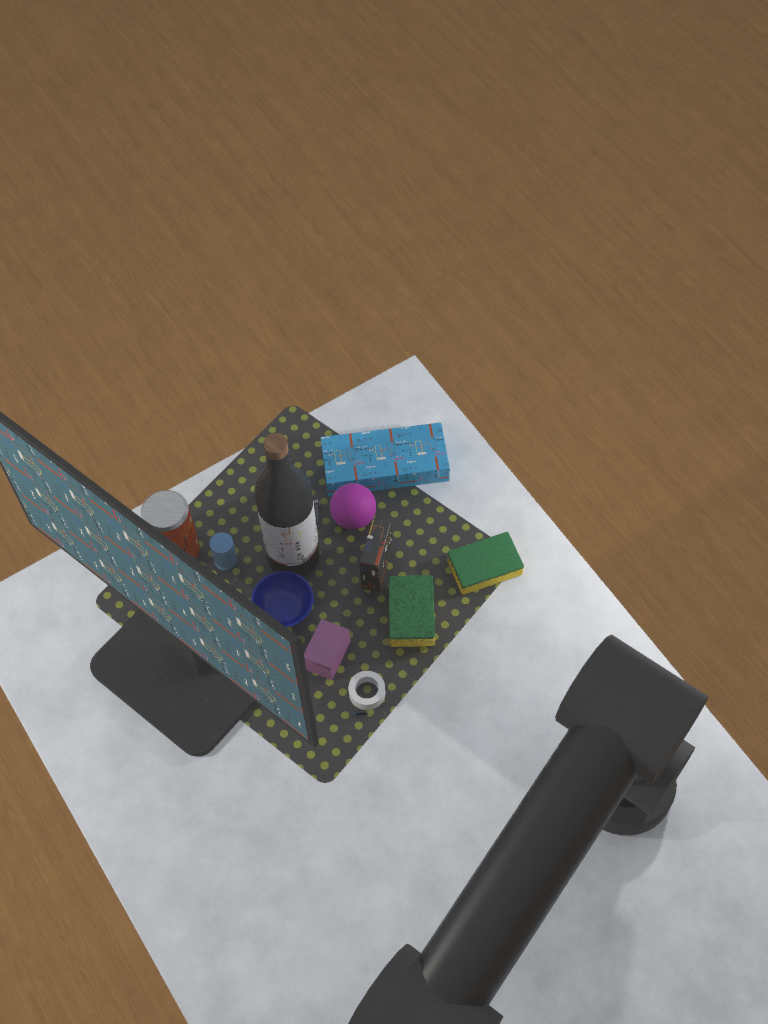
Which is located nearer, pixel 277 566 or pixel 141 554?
pixel 141 554

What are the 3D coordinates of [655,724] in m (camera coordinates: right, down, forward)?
(0.249, 0.195, 1.253)

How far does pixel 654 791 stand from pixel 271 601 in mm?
604

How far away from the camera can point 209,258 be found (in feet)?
11.283

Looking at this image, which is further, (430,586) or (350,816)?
(430,586)

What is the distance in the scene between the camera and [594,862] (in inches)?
68.66

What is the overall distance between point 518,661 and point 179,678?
46.6cm

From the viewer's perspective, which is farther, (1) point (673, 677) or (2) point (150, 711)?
(2) point (150, 711)

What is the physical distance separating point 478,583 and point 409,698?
0.631 ft

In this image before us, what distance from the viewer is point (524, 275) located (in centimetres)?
339.4

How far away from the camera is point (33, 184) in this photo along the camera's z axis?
11.723 ft

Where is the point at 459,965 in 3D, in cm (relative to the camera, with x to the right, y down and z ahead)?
(6.8, 40.9, 123.2)

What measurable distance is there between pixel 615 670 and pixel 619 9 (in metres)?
3.057

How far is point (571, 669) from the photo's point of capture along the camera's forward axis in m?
1.876

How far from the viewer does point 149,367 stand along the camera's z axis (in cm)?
327.6

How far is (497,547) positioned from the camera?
1.940 m

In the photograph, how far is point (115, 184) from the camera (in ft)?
11.706
